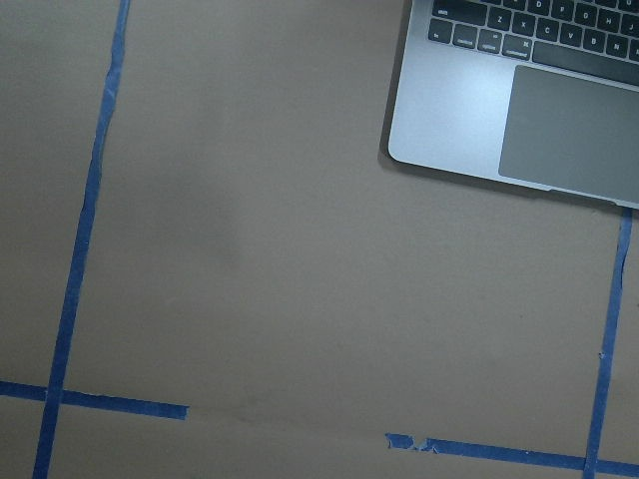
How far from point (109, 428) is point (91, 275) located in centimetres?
10.8

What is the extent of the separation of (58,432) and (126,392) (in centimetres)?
5.3

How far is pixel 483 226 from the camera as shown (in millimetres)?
351

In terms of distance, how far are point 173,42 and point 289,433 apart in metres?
0.296

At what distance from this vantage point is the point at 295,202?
34.0cm

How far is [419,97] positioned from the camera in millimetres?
346

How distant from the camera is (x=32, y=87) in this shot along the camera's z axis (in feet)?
1.075

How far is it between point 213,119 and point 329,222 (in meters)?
0.113

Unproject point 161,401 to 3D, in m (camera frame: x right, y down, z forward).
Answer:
(-0.113, 0.113, 0.329)

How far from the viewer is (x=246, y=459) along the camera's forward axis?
0.333m

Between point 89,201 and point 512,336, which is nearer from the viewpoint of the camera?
point 89,201

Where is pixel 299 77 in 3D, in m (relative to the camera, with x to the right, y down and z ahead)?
(-0.015, -0.122, 0.343)

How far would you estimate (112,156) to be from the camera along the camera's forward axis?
1.086 feet

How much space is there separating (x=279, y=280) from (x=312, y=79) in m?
0.151

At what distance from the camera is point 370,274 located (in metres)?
0.343

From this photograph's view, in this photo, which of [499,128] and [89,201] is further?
[499,128]

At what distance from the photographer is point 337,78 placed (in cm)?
34.5

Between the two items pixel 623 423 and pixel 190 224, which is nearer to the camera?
pixel 190 224

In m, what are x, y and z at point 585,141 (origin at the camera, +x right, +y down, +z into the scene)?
(0.204, -0.077, 0.355)

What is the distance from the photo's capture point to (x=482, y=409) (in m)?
0.348

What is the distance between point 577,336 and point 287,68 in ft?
0.981
